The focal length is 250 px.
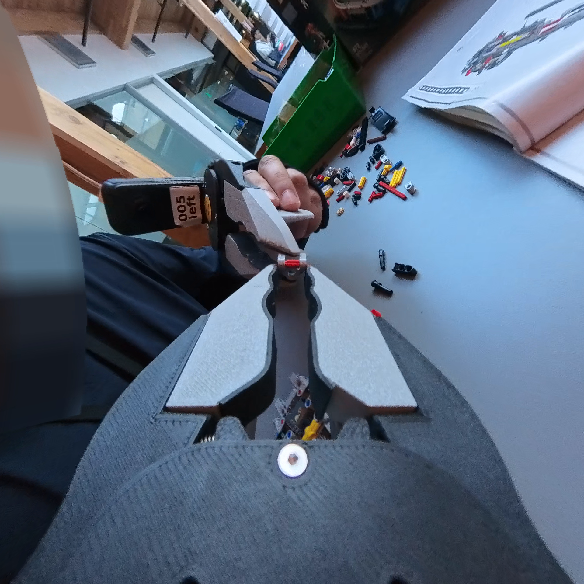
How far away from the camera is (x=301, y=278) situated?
0.38m

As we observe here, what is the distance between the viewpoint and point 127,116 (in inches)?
145.90

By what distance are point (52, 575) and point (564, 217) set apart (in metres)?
0.26

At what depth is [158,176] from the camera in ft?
3.27

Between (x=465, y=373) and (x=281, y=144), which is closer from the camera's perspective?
(x=465, y=373)

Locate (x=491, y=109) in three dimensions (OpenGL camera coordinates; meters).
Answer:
(0.152, 0.139, -0.186)

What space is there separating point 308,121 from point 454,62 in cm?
24.9

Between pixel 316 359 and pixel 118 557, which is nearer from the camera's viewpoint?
pixel 118 557

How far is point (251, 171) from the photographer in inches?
8.26

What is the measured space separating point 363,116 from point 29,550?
0.69 meters

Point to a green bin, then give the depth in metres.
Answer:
[316,104], 0.457 metres

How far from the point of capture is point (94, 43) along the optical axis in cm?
358.0

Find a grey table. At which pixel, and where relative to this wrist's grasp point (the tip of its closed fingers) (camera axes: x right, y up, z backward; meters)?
(474, 284), offset (0.132, -0.009, -0.025)

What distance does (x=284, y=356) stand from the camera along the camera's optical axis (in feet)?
1.05

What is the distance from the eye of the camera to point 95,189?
917 mm

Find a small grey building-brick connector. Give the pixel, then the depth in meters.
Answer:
(291, 264), 0.140 meters

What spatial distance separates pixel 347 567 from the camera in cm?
3.8

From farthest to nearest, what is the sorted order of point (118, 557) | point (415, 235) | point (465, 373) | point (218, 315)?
point (415, 235)
point (465, 373)
point (218, 315)
point (118, 557)

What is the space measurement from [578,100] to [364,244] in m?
0.18

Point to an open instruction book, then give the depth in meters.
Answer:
[505, 95], 0.183 meters

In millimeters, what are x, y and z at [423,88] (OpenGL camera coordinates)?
(173, 267, -322)
